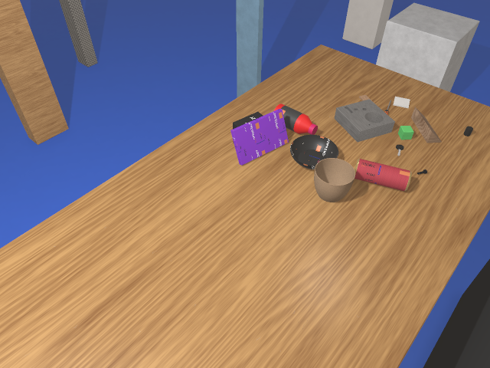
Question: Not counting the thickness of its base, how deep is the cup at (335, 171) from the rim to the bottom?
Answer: 3 in.

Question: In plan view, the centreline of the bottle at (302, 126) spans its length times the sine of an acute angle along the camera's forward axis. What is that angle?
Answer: 40°.

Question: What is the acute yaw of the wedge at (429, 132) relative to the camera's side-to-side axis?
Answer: 85°.

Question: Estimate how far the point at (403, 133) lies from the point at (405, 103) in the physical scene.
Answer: 7 in.

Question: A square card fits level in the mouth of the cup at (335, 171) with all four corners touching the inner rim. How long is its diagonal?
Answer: 4 in.

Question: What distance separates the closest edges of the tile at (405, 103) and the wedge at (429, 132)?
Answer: 2 in.

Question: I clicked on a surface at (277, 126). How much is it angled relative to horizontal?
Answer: 67°.

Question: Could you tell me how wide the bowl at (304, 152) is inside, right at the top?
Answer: 5 in.

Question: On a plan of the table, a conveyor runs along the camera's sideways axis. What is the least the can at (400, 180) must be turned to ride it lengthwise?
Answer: 21°.

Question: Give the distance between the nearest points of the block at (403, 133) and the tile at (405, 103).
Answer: 5 in.

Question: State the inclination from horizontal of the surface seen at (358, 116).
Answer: 0°.

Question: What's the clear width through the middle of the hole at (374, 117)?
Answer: 2 in.

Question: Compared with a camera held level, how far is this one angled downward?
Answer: 45°.

